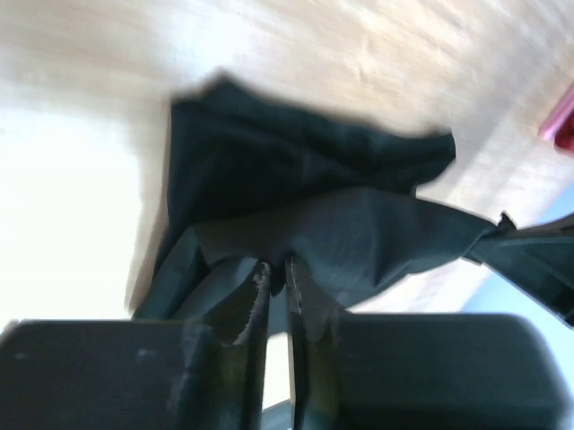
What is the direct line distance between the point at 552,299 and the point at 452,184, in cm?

16 cm

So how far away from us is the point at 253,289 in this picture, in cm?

10 cm

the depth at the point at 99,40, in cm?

14 cm

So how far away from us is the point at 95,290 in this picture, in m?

0.22 m

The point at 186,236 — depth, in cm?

20 cm

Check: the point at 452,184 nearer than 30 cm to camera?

no

